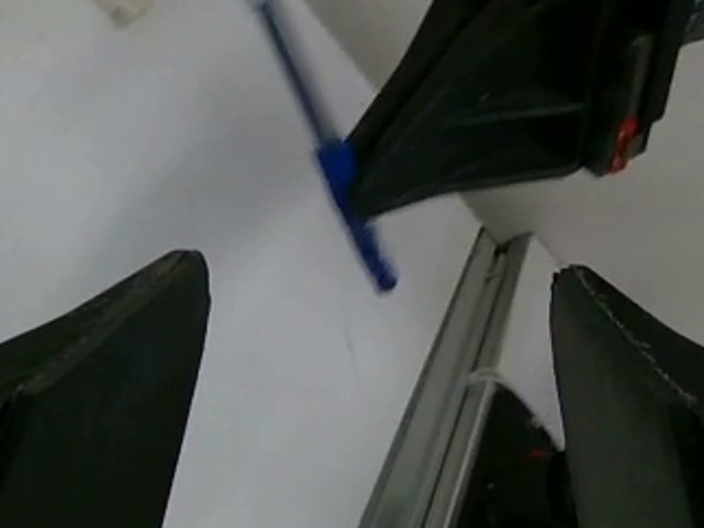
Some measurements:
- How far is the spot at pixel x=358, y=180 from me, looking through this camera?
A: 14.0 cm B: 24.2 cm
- B
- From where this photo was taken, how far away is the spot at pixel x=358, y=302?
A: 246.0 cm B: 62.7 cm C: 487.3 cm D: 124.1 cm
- B
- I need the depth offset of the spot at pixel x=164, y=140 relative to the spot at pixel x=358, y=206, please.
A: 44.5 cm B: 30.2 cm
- B
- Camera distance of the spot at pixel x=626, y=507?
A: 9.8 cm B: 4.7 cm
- A
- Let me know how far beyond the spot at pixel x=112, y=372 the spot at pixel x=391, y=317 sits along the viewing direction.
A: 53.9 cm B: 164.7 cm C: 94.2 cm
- A
